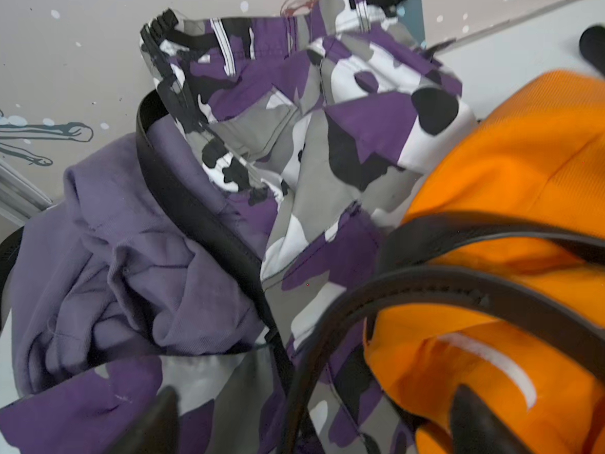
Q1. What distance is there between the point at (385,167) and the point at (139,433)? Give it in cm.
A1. It comes to 22.5 centimeters.

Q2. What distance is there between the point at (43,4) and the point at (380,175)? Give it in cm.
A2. It comes to 40.8 centimeters.

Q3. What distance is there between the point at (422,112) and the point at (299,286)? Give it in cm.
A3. It comes to 15.5 centimeters.

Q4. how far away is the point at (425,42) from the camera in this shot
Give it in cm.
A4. I'd say 46.8 centimeters.

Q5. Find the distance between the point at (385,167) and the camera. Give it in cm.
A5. Depth: 26.2 centimeters.

